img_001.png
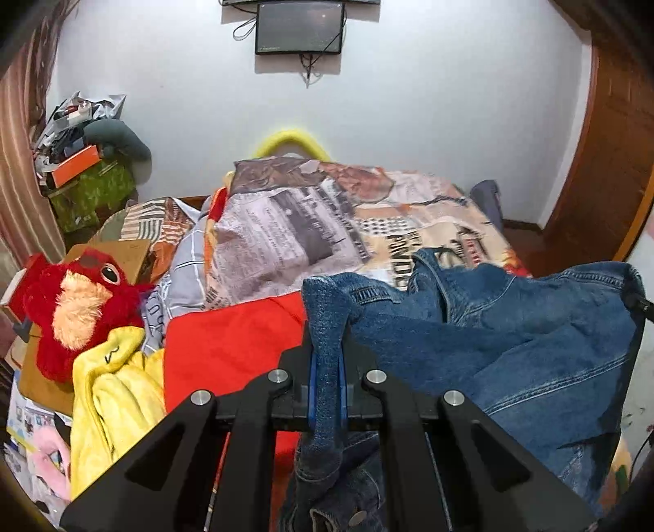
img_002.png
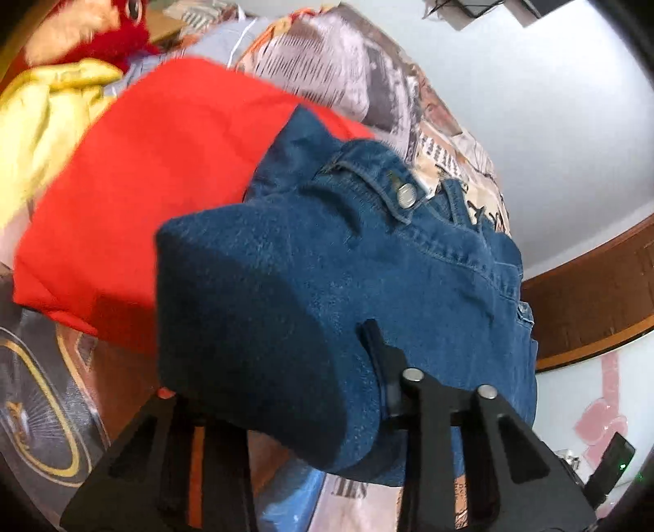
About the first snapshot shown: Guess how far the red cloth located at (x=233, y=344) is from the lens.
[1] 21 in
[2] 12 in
2

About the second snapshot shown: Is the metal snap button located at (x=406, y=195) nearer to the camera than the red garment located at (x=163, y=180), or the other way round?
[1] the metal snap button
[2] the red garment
2

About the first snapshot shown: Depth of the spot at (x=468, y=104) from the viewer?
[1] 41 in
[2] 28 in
1

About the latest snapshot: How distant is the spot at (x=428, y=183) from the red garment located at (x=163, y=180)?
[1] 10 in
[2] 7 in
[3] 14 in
3

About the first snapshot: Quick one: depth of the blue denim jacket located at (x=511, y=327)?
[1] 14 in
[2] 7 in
2

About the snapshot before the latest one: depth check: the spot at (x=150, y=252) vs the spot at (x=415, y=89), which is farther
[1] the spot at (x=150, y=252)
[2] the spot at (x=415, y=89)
2

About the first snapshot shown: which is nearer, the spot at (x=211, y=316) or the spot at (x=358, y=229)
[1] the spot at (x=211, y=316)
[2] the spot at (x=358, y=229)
1

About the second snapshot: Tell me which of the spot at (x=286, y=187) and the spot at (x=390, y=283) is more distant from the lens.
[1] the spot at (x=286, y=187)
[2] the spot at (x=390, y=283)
2

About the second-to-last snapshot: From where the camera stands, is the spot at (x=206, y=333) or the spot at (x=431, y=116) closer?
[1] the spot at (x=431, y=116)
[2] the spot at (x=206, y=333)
2

